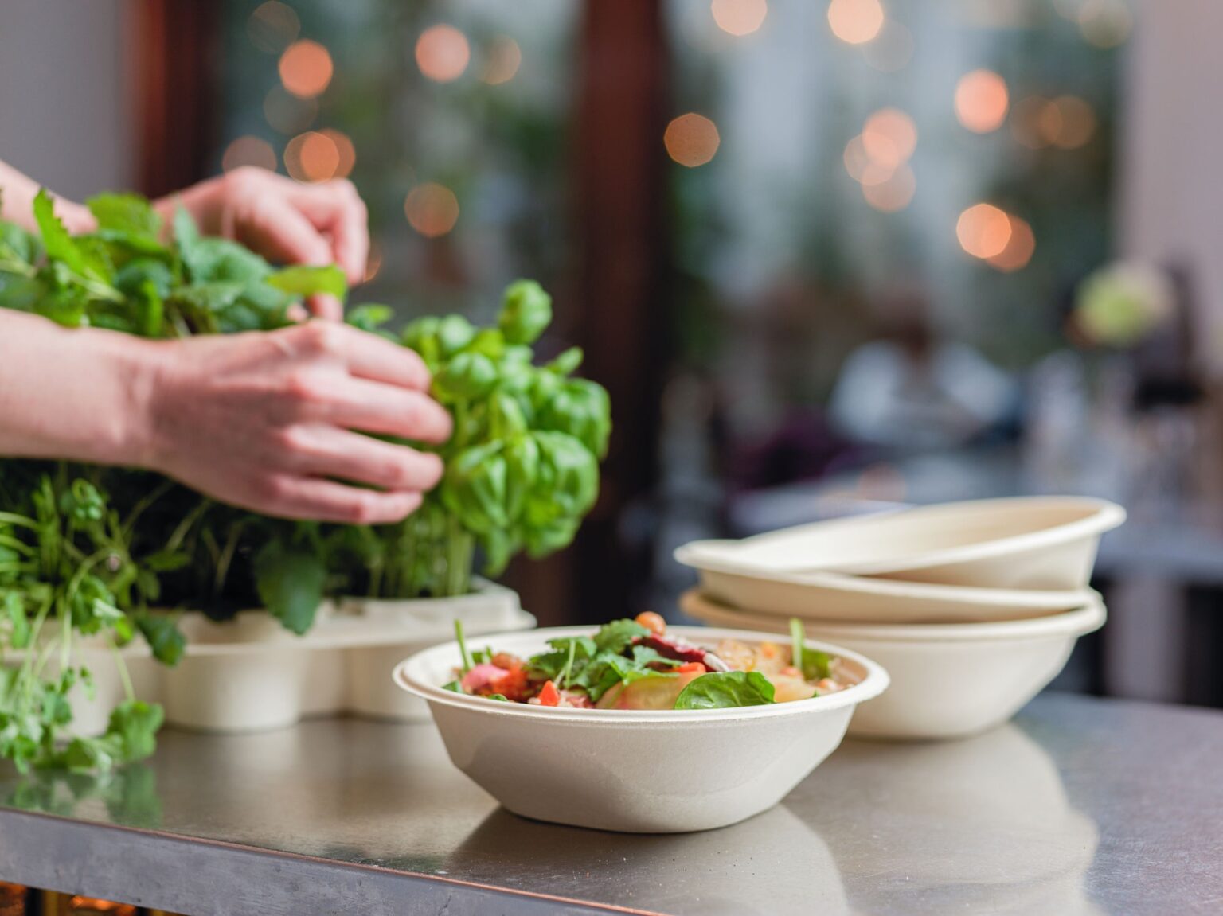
What's the distance to the compostable bowl located at x=636, y=744 from the camera position, in centimetres?
77.3

camera to the empty stacked bowl located at x=924, y=599 distance pls
Report lengths in centimetres.
92.8

Estimate the real-world distance between the empty stacked bowl located at x=924, y=599 and the compostable bowl located at x=636, y=744. Report lengths in centimetres.
20.7

Quick one: the green vegetable piece located at x=725, y=691 or the herb seedling tray located at x=292, y=664, which is farther out from the camera?
herb seedling tray

Length of the empty stacked bowl located at x=924, y=599, in centimetres?
19.0

